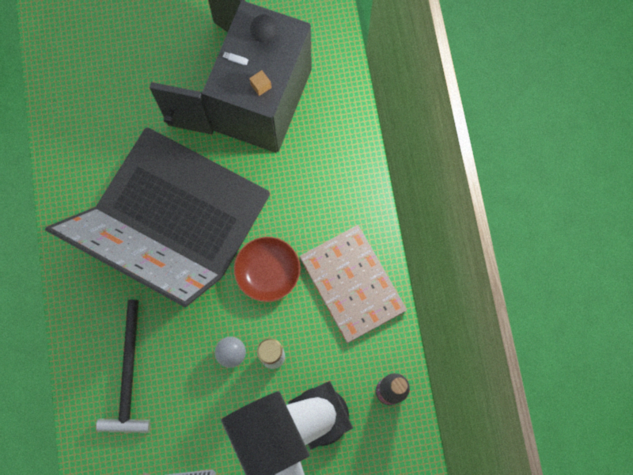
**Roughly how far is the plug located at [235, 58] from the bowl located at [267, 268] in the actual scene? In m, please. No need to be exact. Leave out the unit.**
0.5

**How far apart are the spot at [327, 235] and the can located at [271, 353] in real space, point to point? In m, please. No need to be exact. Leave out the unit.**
0.3

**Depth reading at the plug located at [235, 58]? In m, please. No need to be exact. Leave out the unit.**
1.7

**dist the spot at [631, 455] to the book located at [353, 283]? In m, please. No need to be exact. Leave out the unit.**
1.3

